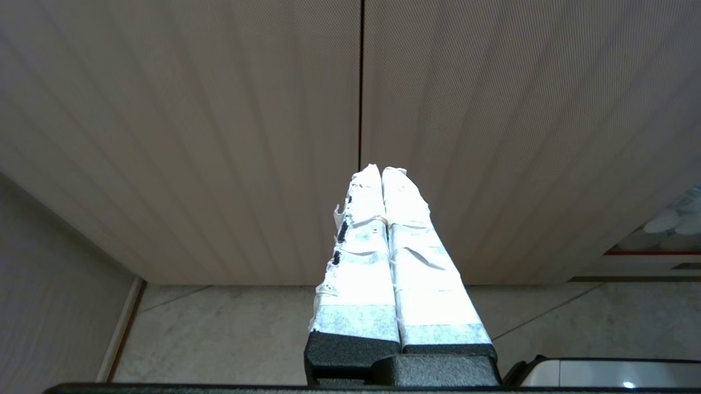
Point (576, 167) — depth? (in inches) 15.8 inches
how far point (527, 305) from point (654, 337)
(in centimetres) 24.1 centimetres
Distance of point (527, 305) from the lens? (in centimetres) 73.3 centimetres
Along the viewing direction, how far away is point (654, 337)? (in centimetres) 69.7 centimetres
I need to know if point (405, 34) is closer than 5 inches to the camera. no
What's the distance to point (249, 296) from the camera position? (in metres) 0.746 metres
